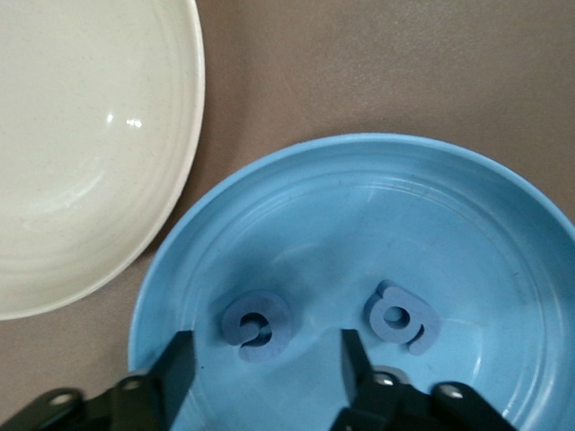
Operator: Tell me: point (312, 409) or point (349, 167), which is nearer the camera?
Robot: Point (349, 167).
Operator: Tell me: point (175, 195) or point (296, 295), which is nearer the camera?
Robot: Point (175, 195).
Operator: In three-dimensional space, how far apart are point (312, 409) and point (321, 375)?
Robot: 1.9 cm.
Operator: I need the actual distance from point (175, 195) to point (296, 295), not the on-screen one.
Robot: 7.2 cm.
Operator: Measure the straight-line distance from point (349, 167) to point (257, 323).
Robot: 8.2 cm.
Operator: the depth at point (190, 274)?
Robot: 15.7 cm.
